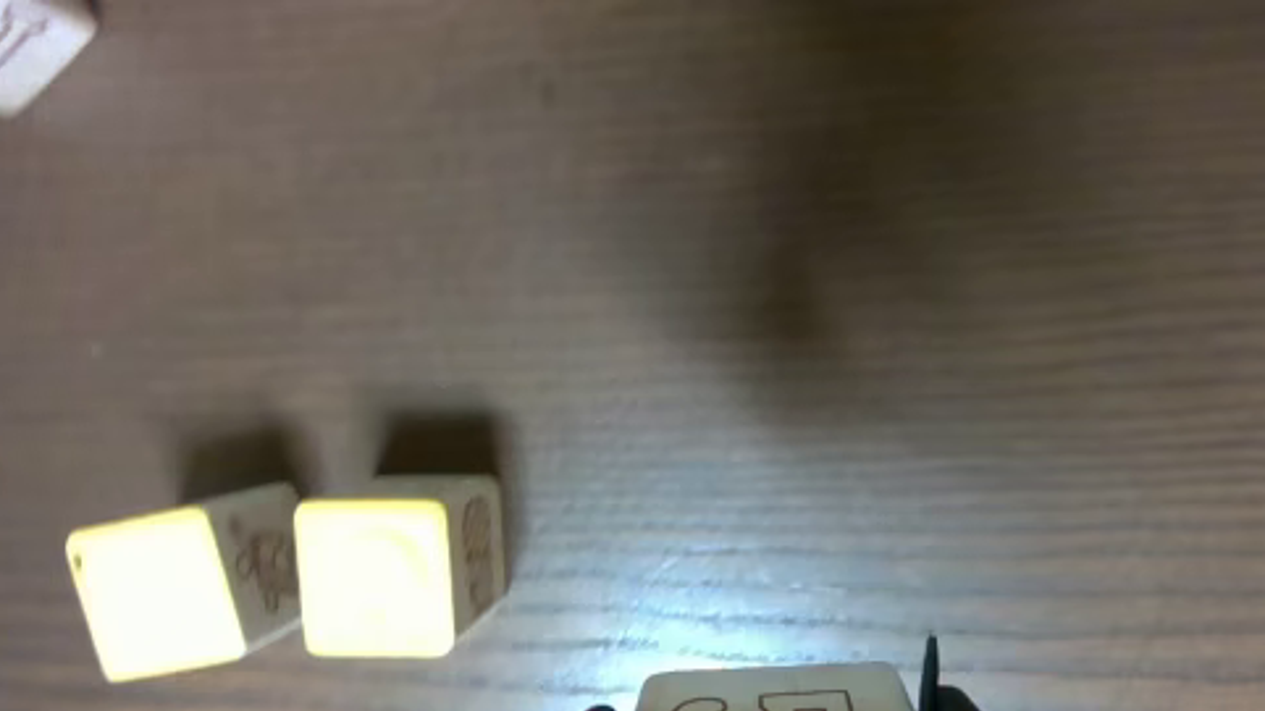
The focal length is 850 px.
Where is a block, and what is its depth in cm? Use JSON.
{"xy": [182, 573], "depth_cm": 16.3}
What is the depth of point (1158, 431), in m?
0.178
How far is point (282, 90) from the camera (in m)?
0.180
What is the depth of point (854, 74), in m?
0.173
